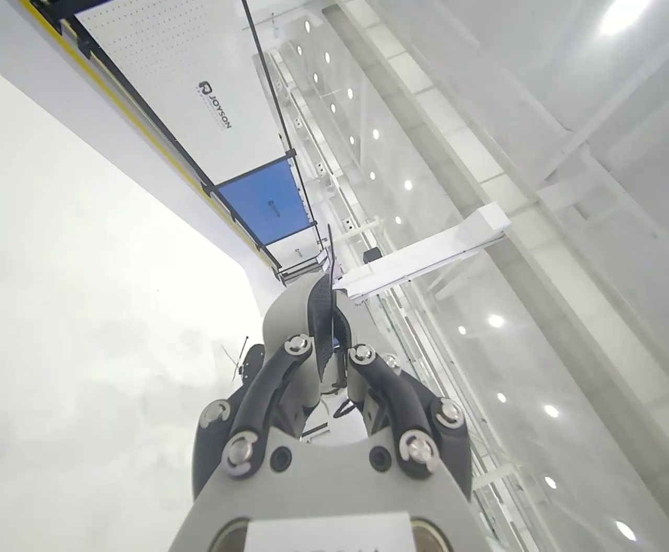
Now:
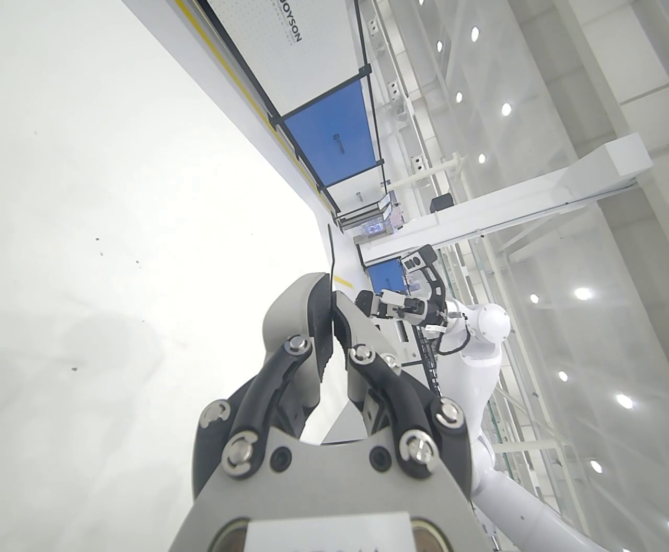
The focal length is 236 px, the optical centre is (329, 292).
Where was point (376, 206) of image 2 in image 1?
[315, 260]
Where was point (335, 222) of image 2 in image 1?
[277, 277]
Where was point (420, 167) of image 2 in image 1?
[351, 227]
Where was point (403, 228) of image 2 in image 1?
[343, 278]
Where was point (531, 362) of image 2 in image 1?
[473, 390]
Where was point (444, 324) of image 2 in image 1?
hidden
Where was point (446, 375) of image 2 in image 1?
hidden
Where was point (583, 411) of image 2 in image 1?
[527, 430]
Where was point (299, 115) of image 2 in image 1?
[233, 184]
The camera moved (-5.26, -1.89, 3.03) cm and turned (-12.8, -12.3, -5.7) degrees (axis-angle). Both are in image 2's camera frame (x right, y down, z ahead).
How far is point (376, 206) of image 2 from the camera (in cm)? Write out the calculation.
In image 1: (315, 260)
Lens distortion: small
Corrected for the turn = (315, 260) rotated by (12.8, 12.3, 5.7) degrees = (373, 204)
Parallax in x = 373 - 376 = -3 px, too small to triangulate
Depth ≈ 370.9 cm
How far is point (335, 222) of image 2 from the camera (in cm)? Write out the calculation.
In image 1: (277, 277)
Lens distortion: small
Corrected for the turn = (277, 277) rotated by (12.8, 12.3, 5.7) degrees = (332, 221)
Parallax in x = 332 - 335 = -3 px, too small to triangulate
Depth ≈ 385.1 cm
